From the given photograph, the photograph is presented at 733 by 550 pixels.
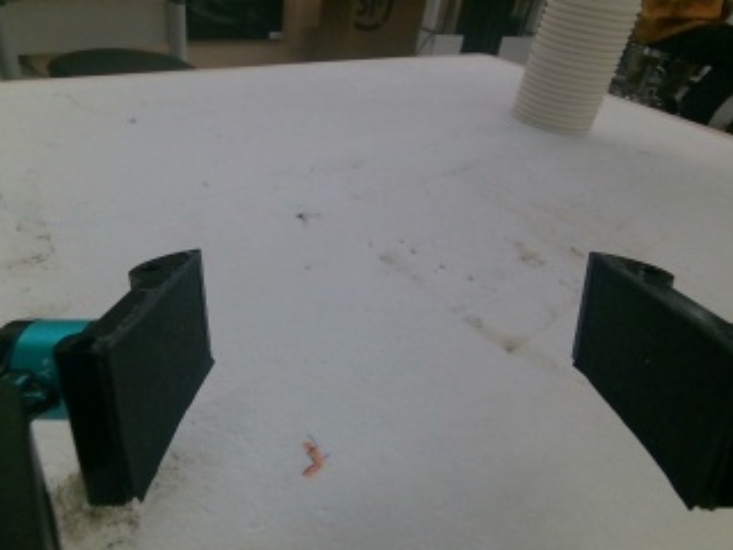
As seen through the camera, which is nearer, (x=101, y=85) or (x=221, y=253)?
(x=221, y=253)

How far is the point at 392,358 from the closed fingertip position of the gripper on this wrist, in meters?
0.073

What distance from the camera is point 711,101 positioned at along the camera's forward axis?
9.394 ft

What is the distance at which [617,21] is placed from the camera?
0.389 m

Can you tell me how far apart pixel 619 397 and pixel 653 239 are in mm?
246

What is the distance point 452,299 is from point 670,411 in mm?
141

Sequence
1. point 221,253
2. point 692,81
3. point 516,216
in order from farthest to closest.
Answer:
point 692,81
point 516,216
point 221,253

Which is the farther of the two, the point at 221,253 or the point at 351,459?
the point at 221,253

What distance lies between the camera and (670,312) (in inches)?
3.07

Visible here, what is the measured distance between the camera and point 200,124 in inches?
13.07

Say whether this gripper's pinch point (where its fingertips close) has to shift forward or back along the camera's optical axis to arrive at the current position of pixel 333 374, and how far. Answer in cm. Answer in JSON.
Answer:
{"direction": "forward", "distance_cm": 5.8}

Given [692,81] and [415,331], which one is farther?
[692,81]

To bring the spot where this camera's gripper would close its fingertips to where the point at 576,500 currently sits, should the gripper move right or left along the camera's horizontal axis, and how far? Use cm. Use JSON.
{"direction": "right", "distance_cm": 5.6}

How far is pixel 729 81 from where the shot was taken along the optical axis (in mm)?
2792

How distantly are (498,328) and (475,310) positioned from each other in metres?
0.013

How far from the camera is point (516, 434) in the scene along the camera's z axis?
0.164m

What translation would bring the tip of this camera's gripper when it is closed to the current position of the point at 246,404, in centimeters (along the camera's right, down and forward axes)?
(-4.3, 3.3, 4.2)

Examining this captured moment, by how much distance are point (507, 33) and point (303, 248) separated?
249.3 cm

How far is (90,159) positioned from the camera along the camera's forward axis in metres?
0.269

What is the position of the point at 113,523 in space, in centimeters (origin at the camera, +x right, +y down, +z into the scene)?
(-6.3, 6.2, 12.0)

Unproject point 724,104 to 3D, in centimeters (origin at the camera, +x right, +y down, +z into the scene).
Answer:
(210.6, -100.4, 298.2)

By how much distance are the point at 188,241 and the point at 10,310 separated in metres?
0.074

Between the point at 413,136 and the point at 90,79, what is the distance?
253mm

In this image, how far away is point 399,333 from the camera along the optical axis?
19.5cm

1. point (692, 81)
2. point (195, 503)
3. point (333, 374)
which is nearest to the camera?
point (195, 503)

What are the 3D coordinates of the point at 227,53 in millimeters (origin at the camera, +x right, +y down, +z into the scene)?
(-690, -1097, 2436)

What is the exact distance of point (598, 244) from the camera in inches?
11.09
